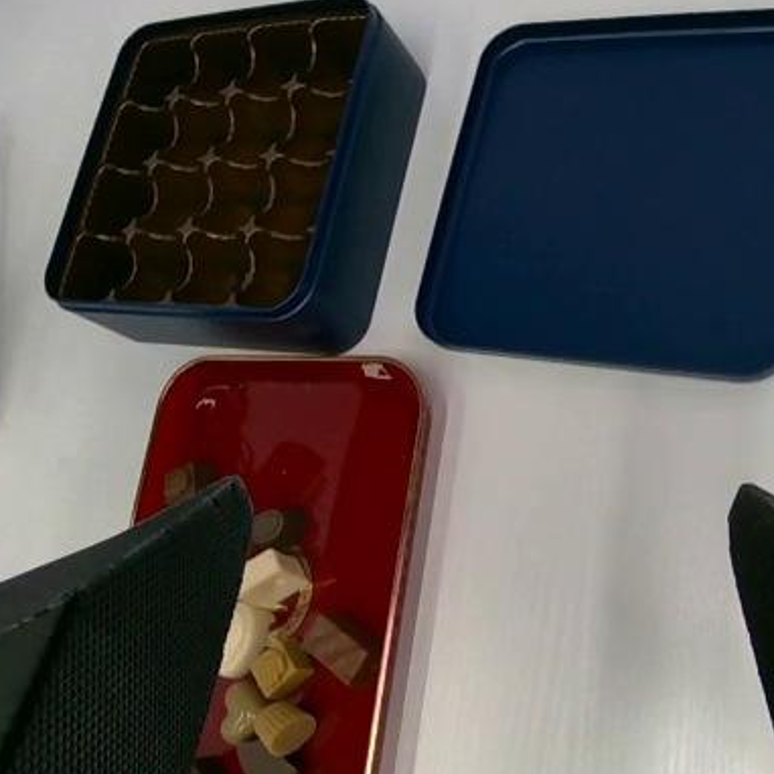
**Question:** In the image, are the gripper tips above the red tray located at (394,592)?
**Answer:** yes

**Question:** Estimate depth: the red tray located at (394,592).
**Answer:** 35.9 centimetres

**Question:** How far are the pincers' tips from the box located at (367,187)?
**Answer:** 29.5 centimetres

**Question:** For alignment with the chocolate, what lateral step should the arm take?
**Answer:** left by 10.7 centimetres

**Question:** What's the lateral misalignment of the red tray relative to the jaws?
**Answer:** left by 4.6 centimetres

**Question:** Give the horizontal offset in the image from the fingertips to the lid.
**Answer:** right by 6.5 centimetres

